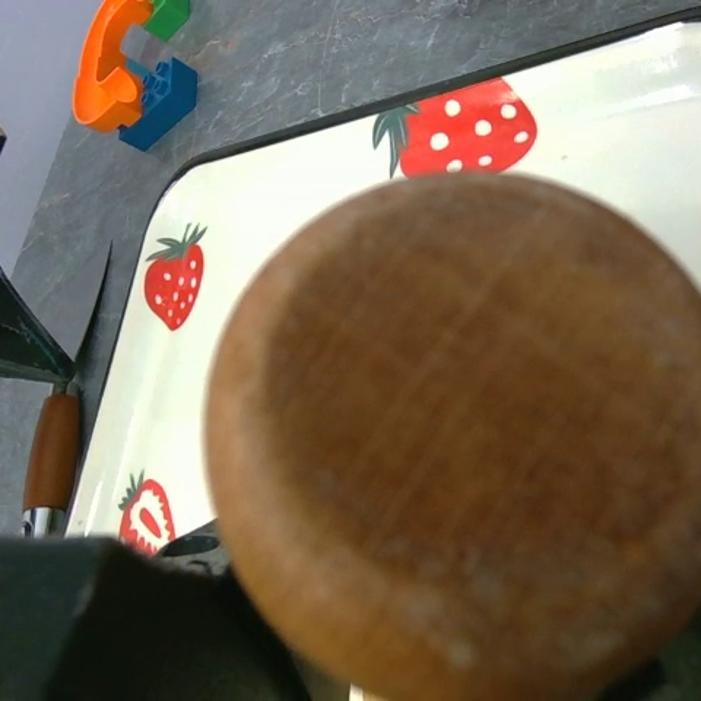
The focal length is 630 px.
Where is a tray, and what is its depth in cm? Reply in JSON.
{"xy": [675, 116], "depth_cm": 19.0}
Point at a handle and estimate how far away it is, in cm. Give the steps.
Position in the image: (56, 441)
Edges: (45, 506), (64, 394)
Span in pixels = √((64 − 45)² + (506 − 394)²) = 114 px
True span ≈ 7.2 cm
Distance = focal length × true span ÷ span in pixels = 630 × 7.2 ÷ 114 = 39.8 cm
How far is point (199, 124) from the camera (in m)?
0.416
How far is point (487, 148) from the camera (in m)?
0.239
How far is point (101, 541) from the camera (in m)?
0.035
